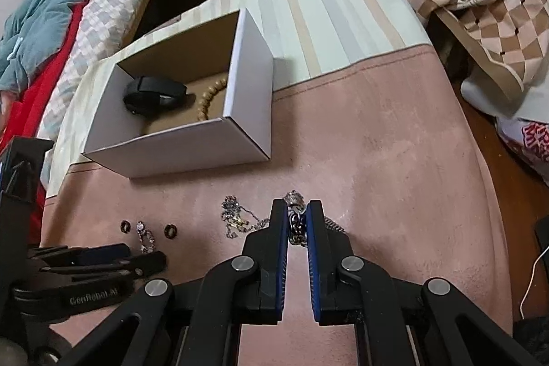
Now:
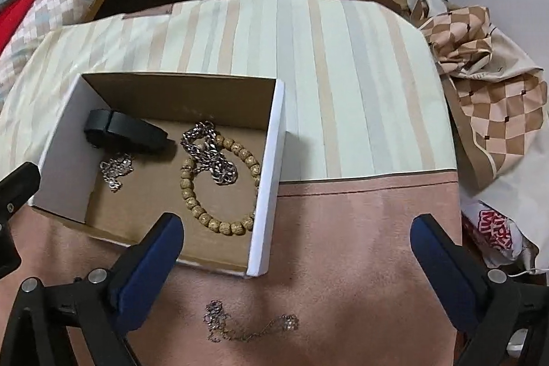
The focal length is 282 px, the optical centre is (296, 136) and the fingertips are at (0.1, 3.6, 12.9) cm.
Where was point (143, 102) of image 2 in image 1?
[164, 70]
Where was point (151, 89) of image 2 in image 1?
[165, 56]
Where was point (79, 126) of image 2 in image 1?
[120, 98]
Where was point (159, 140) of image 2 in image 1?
[179, 91]
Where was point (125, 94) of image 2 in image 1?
[148, 68]
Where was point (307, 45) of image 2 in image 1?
[283, 2]
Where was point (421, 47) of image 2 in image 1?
out of view
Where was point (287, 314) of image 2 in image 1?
[290, 191]
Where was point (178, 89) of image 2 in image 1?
[183, 47]
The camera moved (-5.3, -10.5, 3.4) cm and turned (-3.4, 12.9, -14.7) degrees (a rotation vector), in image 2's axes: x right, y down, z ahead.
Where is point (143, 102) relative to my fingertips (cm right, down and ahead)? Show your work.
Same point in image 1: (164, 70)
Lens distortion: too large to triangulate
Depth by eye ≈ 21.1 cm
Right of the camera ≈ -12.9 cm
Down from the camera ≈ -2.9 cm
Offset = (right, down, depth) − fingertips = (-12.9, -2.9, 21.1) − (0.1, 3.6, 12.9) = (-13.0, -6.5, 8.2) cm
Would closing now pinch that exact spot? no
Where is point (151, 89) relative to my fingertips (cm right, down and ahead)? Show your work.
Same point in image 1: (165, 56)
Lens distortion: too large to triangulate
Depth by eye ≈ 19.4 cm
Right of the camera ≈ -11.1 cm
Down from the camera ≈ -3.7 cm
Offset = (right, down, depth) − fingertips = (-11.1, -3.7, 19.4) − (0.1, 3.6, 12.9) = (-11.2, -7.3, 6.5) cm
Would closing now pinch that exact spot? no
